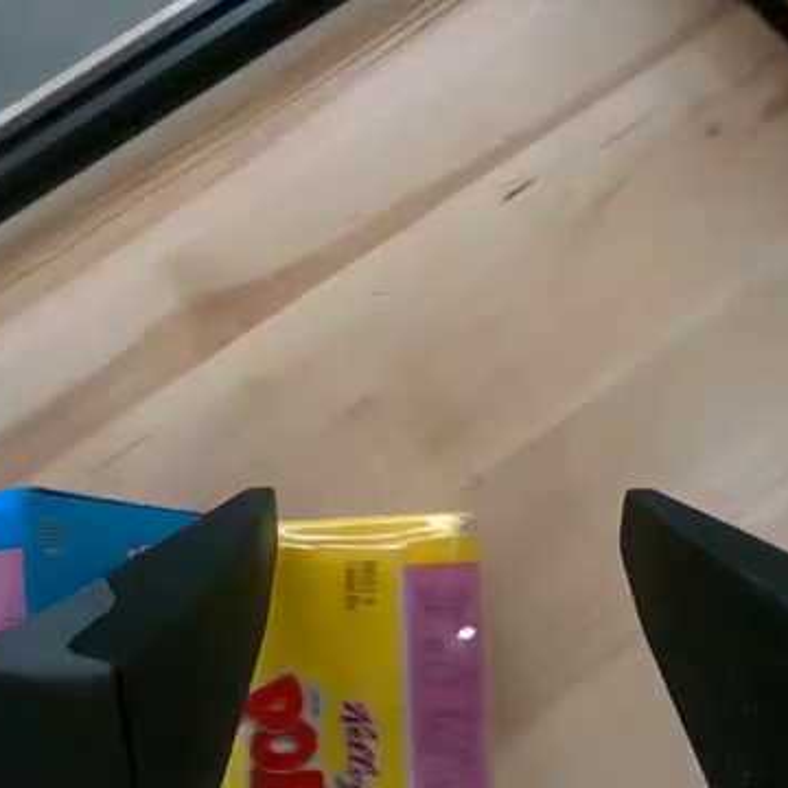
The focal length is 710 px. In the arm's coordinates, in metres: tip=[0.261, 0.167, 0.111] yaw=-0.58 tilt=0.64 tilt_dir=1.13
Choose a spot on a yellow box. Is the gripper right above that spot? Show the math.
Yellow box: pixel (371, 649)
Where the gripper would land: (460, 527)
Offset right in the image: about -0.014 m
Offset up in the image: about -0.019 m
Image right, in the arm's axes = (cos(yaw), sin(yaw)) = (cos(-0.58), sin(-0.58)) = (0.836, -0.548)
Image up, in the arm's axes = (-sin(yaw), cos(yaw)) = (0.548, 0.836)
Move = offset right * image right + offset up * image up = -0.014 * (0.836, -0.548) + (-0.019) * (0.548, 0.836) = (-0.022, -0.008) m
New position = tip + move = (0.261, 0.167) + (-0.022, -0.008) = (0.239, 0.159) m
Length of the move = sqrt((-0.022)^2 + (-0.008)^2) = 0.023 m
Lined up (within 0.02 m)? 0.023 >= 0.02, so no
